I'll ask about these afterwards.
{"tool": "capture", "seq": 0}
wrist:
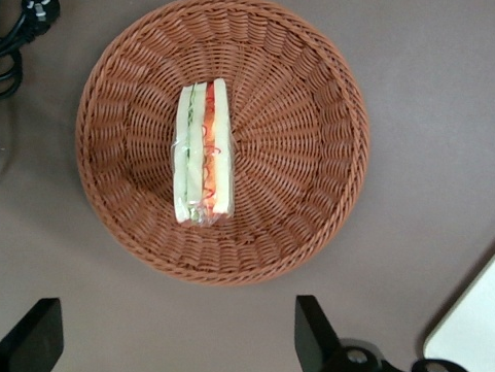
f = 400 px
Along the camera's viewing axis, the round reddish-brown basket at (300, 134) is 42.7 centimeters out.
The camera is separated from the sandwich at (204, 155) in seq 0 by 35.7 centimeters.
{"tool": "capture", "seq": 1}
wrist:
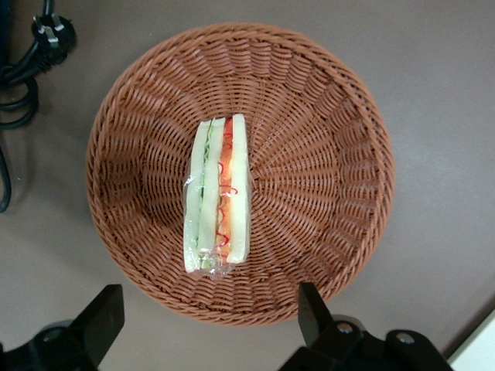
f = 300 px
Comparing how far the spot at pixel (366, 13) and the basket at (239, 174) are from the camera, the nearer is the basket at (239, 174).
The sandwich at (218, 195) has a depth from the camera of 24.6 centimeters.
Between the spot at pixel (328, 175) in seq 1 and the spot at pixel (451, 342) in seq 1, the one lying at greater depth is the spot at pixel (451, 342) in seq 1.
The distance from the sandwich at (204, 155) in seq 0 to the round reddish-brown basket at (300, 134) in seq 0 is 12.1 centimeters.
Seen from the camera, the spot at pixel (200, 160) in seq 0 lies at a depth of 35.5 centimeters.
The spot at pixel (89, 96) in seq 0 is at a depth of 38.3 centimeters.
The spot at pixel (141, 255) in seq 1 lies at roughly 31.6 centimeters from the camera.
